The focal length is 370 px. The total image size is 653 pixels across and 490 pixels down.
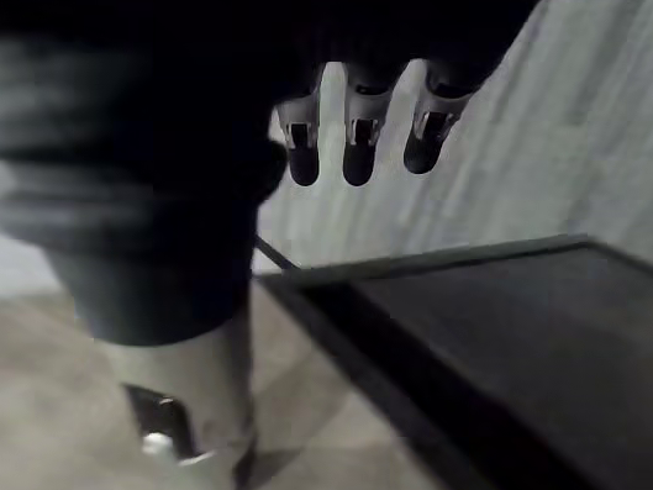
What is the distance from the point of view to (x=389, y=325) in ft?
0.546

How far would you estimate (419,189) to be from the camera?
0.785 meters

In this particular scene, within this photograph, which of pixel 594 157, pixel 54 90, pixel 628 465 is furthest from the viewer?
pixel 594 157

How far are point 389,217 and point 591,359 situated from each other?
652 mm

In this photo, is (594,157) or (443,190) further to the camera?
(443,190)

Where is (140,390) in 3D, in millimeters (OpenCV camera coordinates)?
(-38, 30, 72)

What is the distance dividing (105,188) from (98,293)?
19mm

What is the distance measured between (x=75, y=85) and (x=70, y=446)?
9.3cm

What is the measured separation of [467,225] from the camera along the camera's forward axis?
720mm

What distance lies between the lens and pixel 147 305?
0.056 m

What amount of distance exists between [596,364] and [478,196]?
1.791ft

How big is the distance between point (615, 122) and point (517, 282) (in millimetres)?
452

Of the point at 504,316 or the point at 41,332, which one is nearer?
the point at 41,332

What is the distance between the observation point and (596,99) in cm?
57.5

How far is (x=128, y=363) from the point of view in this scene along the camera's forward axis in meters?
0.068

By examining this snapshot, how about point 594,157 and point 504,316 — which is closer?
point 504,316

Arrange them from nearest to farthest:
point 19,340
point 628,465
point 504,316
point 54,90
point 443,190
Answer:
1. point 54,90
2. point 19,340
3. point 628,465
4. point 504,316
5. point 443,190

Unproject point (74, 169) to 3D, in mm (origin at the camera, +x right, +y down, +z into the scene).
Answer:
(-35, -10, 50)

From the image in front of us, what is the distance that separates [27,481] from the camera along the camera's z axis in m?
0.080

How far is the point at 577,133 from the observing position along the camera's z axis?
1.950 ft

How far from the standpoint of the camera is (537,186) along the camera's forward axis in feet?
2.085

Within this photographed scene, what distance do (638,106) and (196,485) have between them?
69.1 centimetres

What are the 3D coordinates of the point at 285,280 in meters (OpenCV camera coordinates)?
(-0.020, 0.017, 0.178)
